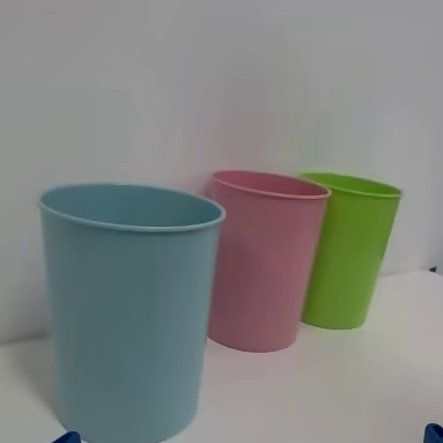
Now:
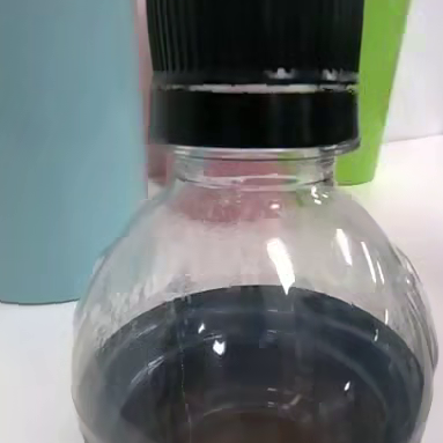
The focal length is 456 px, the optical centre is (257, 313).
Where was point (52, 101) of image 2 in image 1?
[163, 325]
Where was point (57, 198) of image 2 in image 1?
[152, 380]
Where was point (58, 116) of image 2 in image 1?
[165, 333]
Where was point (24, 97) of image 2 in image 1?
[147, 324]
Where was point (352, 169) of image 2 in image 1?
[348, 318]
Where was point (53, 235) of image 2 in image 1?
[145, 403]
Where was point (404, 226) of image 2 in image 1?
[389, 378]
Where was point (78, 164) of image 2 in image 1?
[170, 359]
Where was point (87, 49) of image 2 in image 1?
[190, 293]
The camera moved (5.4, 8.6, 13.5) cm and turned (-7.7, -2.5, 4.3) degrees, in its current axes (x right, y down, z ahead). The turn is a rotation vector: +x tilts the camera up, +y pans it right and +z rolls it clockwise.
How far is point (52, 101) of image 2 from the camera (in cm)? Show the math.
Match in image 1: (163, 325)
Lens distortion: small
Corrected for the turn = (163, 325) rotated by (7.7, 2.5, -4.3) degrees = (182, 270)
Shift in y = 270 - 101 = 169 px
Pixels from centre = 270 - 313 = -43 px
Depth = (focal length * move down - pixels from centre * move ahead) / shift = (456 * 8.6 - (-43) * 13.5) / 169 = (3921.6 - (-580.5)) / 169 = 4502.1 / 169 = 26.6 cm
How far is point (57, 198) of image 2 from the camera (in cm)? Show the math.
Match in image 1: (152, 380)
Lens distortion: small
Corrected for the turn = (152, 380) rotated by (7.7, 2.5, -4.3) degrees = (177, 325)
Shift in y = 325 - 198 = 127 px
Pixels from centre = 325 - 313 = 12 px
Depth = (focal length * move down - pixels from centre * move ahead) / shift = (456 * 8.6 - 12 * 13.5) / 127 = (3921.6 - 162) / 127 = 3759.6 / 127 = 29.6 cm
